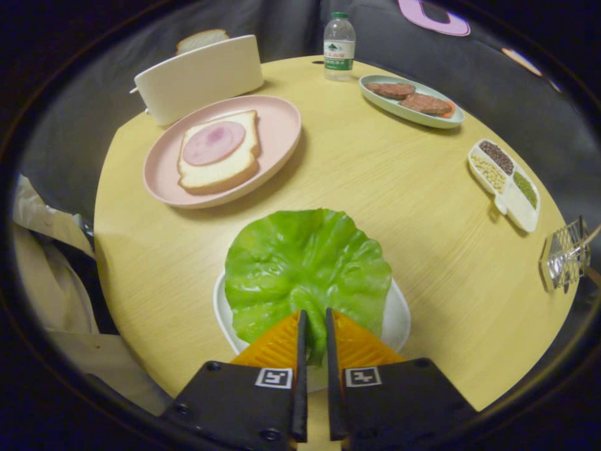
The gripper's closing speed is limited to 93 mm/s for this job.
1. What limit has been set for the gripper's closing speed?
The gripper's closing speed is limited to 93 mm/s.
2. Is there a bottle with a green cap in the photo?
Yes, a bottle with a green cap is visible.
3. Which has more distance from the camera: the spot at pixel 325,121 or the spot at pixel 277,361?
The spot at pixel 325,121.
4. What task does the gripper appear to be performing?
The gripper appears to be picking up a lettuce leaf from a plate, possibly to assemble a sandwich.
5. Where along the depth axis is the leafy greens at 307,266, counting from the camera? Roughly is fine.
14 cm.
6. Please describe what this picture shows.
A gripper holds a green lettuce leaf above a pale plate on a round wooden table, which also holds a pink plate with bread and a round pink slice, a white toaster, a clear bottle, a dish of brown patties and a sectioned white tray.
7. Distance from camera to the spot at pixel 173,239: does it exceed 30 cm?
No.
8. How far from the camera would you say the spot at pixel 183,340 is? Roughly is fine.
15 cm.
